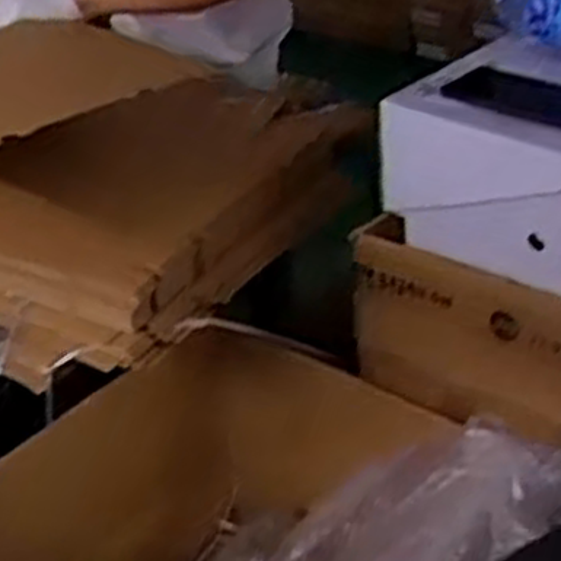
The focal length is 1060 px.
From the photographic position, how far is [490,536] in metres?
0.993

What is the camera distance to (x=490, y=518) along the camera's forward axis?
100.0 centimetres

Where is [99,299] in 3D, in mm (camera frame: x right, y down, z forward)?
(-174, 18, 1036)

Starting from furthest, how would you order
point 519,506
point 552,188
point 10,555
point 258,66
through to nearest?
1. point 258,66
2. point 10,555
3. point 519,506
4. point 552,188

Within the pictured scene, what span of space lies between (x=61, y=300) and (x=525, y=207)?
457 millimetres

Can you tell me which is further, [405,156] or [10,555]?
[10,555]

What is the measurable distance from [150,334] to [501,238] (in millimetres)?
344

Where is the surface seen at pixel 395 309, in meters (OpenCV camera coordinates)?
(0.120, 0.030, 1.104)

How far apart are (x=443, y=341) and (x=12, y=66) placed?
0.663 metres

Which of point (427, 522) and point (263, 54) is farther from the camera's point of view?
point (263, 54)

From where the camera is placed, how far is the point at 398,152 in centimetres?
100.8

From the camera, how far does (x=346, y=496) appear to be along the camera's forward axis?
1195 mm

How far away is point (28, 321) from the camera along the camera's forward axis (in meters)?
1.086

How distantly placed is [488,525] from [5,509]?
707 millimetres

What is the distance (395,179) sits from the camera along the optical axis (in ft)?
3.360

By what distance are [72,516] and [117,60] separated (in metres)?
0.610

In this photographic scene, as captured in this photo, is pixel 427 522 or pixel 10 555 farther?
pixel 10 555

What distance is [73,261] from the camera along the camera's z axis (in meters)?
1.084

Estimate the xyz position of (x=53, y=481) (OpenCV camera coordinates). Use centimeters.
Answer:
(-29.8, 26.5, 140.9)

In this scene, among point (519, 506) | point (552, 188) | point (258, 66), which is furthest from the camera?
point (258, 66)

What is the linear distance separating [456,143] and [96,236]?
419 mm

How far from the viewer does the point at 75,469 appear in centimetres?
140.2

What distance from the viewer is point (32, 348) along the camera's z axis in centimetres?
106.6
